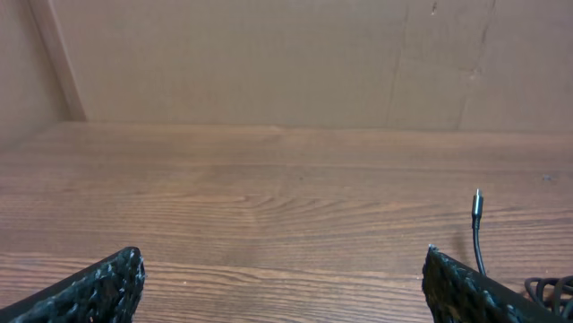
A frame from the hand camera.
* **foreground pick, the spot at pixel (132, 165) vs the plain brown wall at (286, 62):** the spot at pixel (132, 165)
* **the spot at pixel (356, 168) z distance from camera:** 474 millimeters
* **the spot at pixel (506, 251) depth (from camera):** 319 millimeters
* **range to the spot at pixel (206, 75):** 594 millimeters
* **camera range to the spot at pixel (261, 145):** 549 millimeters
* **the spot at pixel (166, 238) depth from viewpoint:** 342 millimeters
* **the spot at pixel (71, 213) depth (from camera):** 383 millimeters
